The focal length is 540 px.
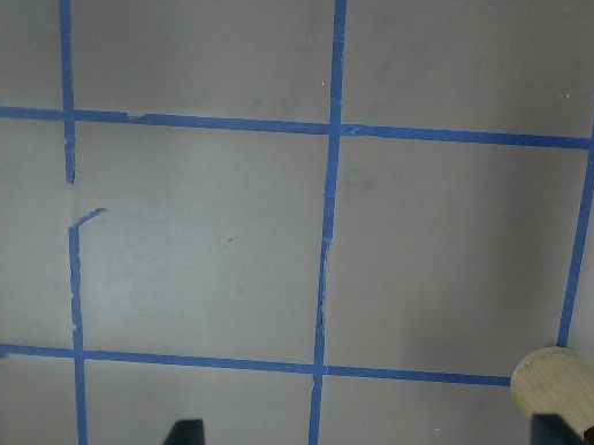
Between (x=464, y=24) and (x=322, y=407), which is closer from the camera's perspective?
(x=464, y=24)

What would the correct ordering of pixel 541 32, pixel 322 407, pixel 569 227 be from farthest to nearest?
pixel 322 407 → pixel 569 227 → pixel 541 32

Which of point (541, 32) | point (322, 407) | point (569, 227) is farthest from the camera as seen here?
point (322, 407)

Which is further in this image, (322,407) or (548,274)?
(322,407)

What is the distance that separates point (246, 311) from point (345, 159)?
178 mm

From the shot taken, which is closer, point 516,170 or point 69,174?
point 516,170

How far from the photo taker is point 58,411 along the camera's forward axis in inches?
22.42

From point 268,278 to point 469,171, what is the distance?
0.21 meters

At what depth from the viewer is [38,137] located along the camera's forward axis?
51.2 cm

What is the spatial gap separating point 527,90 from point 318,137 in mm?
191

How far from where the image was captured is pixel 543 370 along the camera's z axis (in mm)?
481

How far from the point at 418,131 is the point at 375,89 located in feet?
0.18

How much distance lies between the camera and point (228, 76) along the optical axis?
486 millimetres

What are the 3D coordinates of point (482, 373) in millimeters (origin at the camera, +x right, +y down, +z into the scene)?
(186, 151, 525)

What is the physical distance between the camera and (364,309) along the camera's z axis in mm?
521

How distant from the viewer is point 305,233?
0.51 metres

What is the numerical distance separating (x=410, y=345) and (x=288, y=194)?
0.631 feet

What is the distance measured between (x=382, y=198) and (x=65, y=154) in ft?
0.98

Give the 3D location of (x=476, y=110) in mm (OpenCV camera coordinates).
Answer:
(160, -100, 475)

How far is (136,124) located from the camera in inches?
19.77

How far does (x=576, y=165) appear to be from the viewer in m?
0.48

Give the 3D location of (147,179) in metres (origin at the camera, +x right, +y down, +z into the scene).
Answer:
(-0.139, -0.040, 0.512)

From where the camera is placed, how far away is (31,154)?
0.52 m
